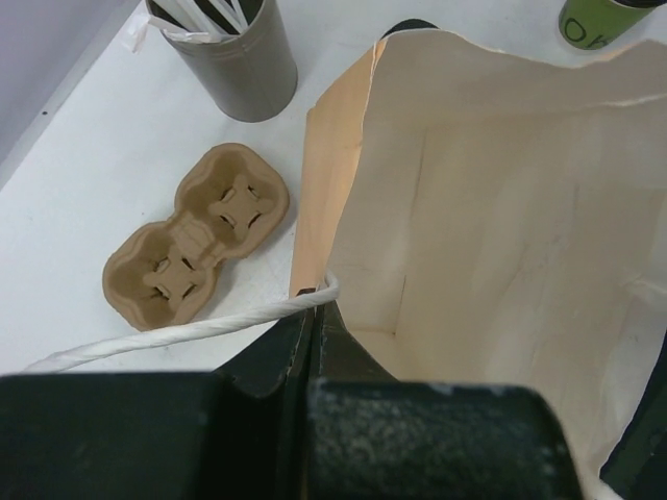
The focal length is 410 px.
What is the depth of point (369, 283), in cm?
23.0
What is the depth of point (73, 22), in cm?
48.7
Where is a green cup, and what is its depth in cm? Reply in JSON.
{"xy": [589, 23], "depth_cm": 40.5}
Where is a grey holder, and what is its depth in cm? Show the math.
Position in the image: (246, 72)
Opposite edges: (203, 85), (288, 43)
Apparent span = √((288 − 203)² + (85 − 43)²) = 95 px
Actual span ≈ 9.4 cm
Distance = focal length × actual span ÷ apparent span = 410 × 9.4 ÷ 95 = 40.6 cm
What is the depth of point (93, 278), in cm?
47.7
